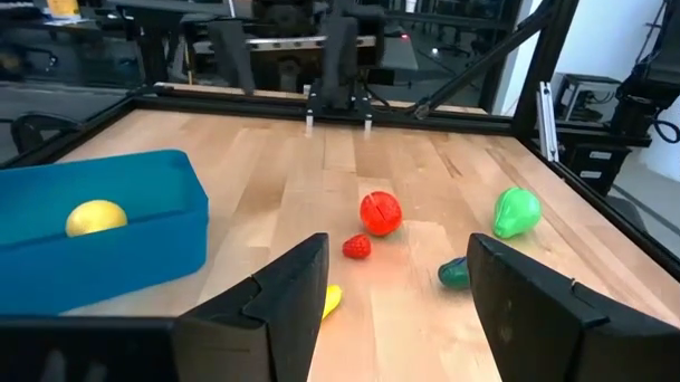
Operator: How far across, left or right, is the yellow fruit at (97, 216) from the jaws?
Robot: 0.235 meters left to line up with the yellow fruit at (97, 216).
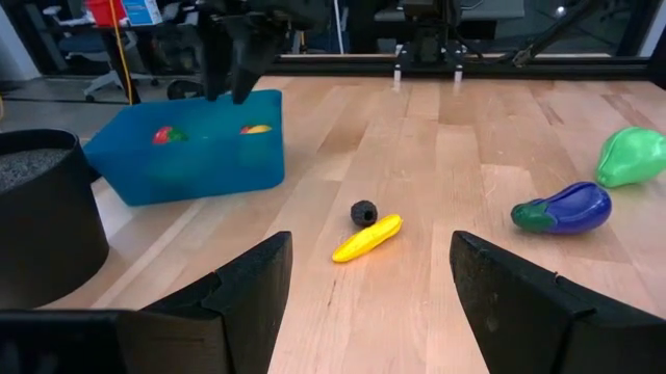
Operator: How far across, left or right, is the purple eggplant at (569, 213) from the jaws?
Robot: 0.165 meters right to line up with the purple eggplant at (569, 213).
